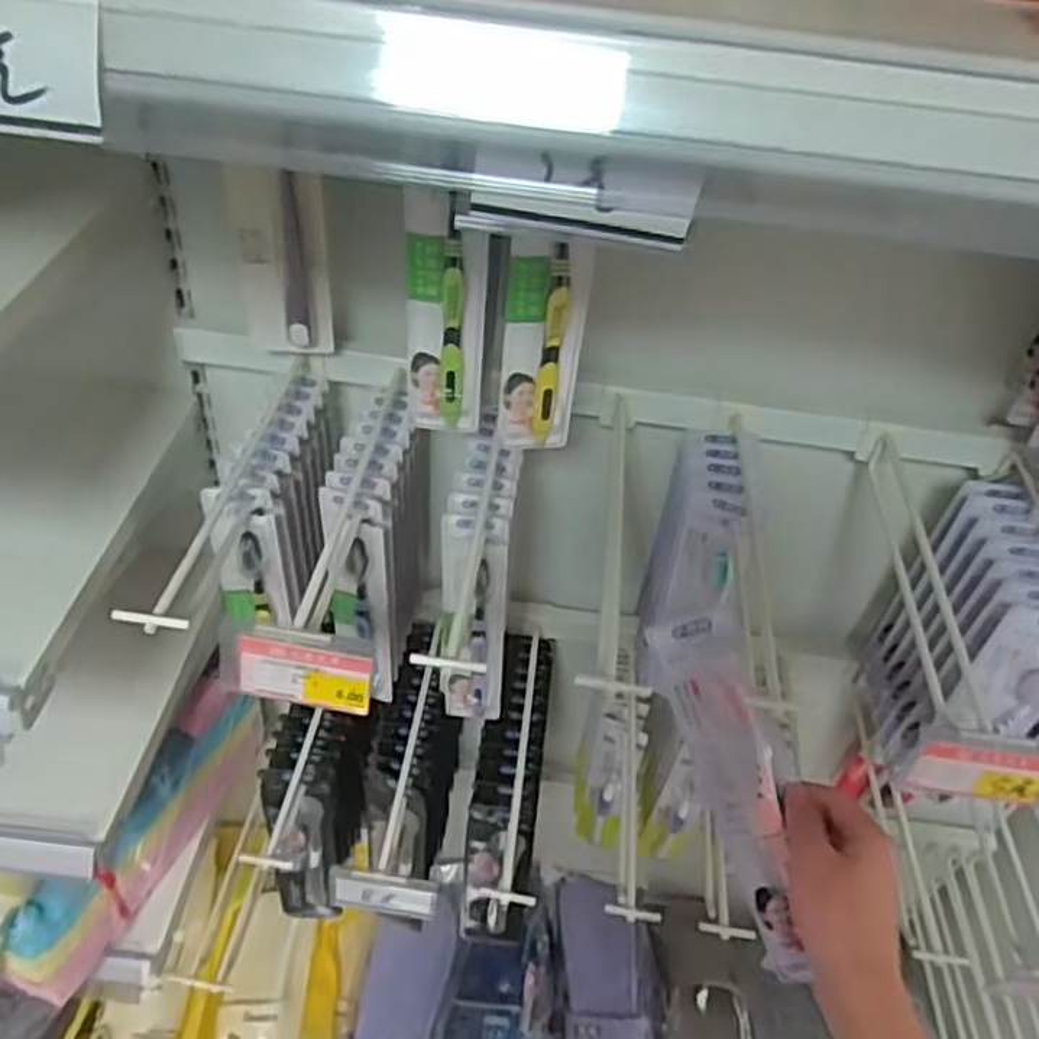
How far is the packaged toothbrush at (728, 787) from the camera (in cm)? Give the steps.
Edge pixels: (665, 624), (809, 982)
Real span across the view: about 23.8 cm
Span in pixels = sqrt((809 - 665)^2 + (982 - 624)^2) = 386 px
Focal length: about 900 px
Depth = focal length * real span / span in pixels = 900 * 23.8 / 386 = 55.5 cm
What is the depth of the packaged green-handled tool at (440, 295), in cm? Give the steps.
Edge pixels: (444, 191), (451, 427)
Real span across the view: about 13.3 cm
Span in pixels = sqrt((451 - 444)^2 + (427 - 191)^2) = 236 px
Depth = focal length * real span / span in pixels = 900 * 13.3 / 236 = 50.7 cm
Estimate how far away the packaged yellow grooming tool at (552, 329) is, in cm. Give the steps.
Edge pixels: (553, 242), (531, 448)
Real span across the view: about 11.8 cm
Span in pixels = sqrt((553 - 531)^2 + (448 - 242)^2) = 207 px
Depth = focal length * real span / span in pixels = 900 * 11.8 / 207 = 51.3 cm
